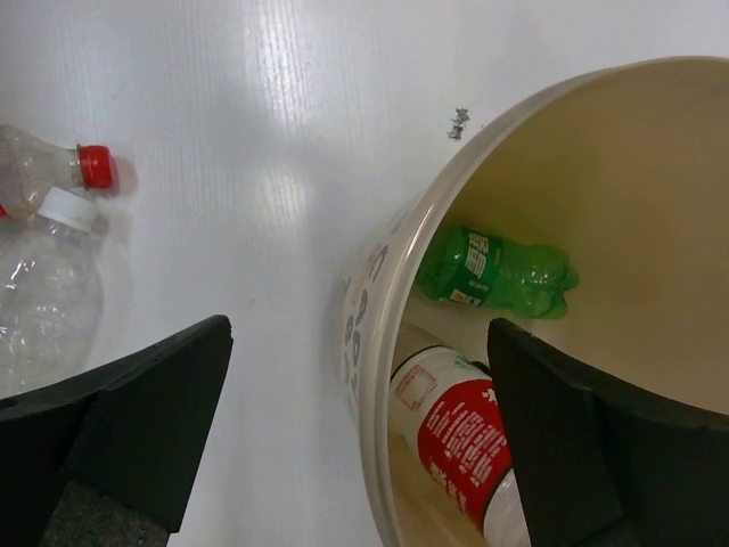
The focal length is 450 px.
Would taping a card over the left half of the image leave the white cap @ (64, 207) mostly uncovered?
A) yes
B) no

B

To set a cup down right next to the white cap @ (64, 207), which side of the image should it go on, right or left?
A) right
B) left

B

